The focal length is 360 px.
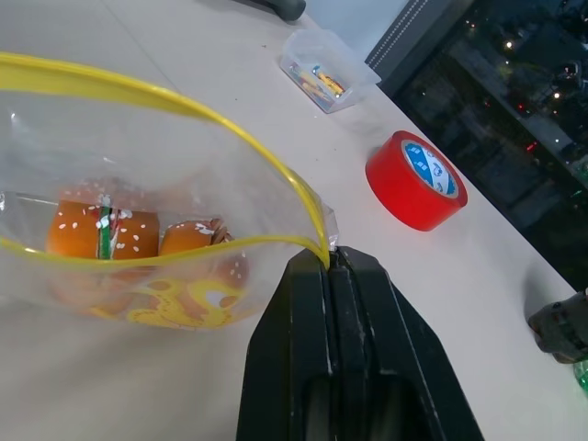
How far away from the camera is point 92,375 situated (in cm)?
15.5

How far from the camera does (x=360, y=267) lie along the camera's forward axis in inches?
3.06

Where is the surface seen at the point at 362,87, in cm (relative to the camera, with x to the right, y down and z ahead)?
(9.8, -17.7, 48.3)

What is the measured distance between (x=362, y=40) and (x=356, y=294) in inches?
32.46

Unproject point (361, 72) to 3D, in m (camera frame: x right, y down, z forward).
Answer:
(0.106, -0.218, 0.531)

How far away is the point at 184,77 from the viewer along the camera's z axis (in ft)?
1.075

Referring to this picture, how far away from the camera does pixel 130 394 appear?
15.8 centimetres

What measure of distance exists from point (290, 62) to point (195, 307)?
37.9 centimetres

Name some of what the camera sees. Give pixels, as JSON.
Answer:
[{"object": "clear plastic bag", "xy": [137, 229]}]

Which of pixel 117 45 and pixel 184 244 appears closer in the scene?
pixel 184 244

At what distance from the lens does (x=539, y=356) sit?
0.361 meters

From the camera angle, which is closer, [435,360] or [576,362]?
[435,360]

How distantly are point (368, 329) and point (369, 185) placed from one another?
34.1 centimetres

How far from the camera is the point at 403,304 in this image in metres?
0.070

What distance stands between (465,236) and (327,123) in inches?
8.49

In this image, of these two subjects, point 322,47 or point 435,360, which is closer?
point 435,360

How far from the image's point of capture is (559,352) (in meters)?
0.358

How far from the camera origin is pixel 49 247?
0.138m
